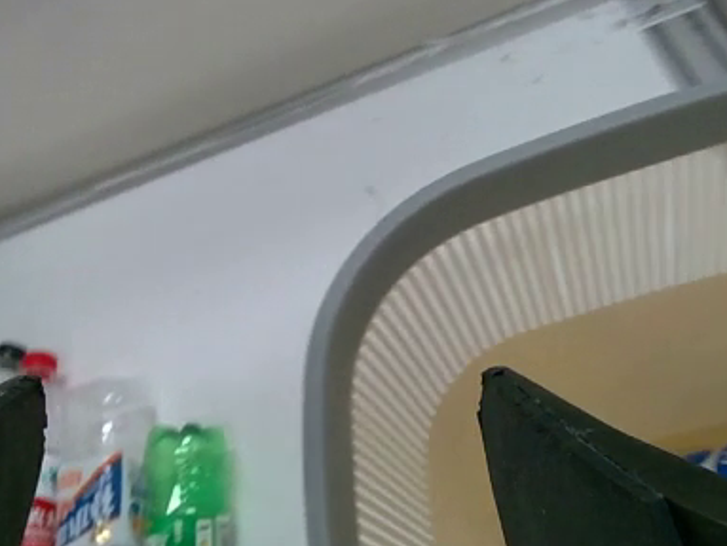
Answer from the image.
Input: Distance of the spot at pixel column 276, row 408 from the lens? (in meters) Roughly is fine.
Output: I'd estimate 0.59 m.
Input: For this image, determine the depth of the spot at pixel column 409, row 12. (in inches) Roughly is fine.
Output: It's 29 in away.
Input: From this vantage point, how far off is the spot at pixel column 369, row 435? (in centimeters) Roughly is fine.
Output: I'd say 27 cm.
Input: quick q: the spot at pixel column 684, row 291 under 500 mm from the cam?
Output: yes
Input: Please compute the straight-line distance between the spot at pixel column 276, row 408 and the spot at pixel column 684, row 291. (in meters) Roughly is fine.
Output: That's roughly 0.35 m.
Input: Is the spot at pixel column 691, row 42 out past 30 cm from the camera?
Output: yes
